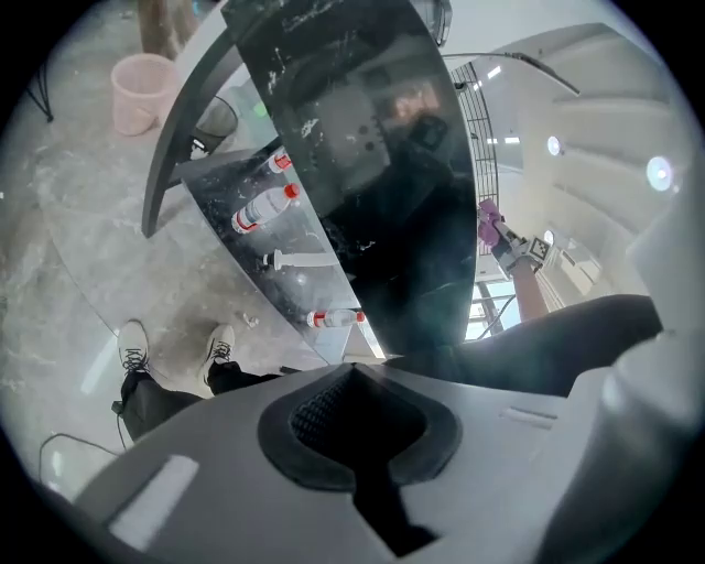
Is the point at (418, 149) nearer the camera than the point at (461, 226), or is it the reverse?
The point at (418, 149)
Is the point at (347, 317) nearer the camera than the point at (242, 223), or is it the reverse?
The point at (242, 223)
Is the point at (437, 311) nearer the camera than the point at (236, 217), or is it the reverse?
The point at (437, 311)
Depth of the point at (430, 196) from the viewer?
12.5 cm
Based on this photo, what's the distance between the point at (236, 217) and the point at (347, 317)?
45.2 cm
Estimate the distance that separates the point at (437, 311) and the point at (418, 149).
18.4 cm
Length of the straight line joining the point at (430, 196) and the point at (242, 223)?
43.6 cm
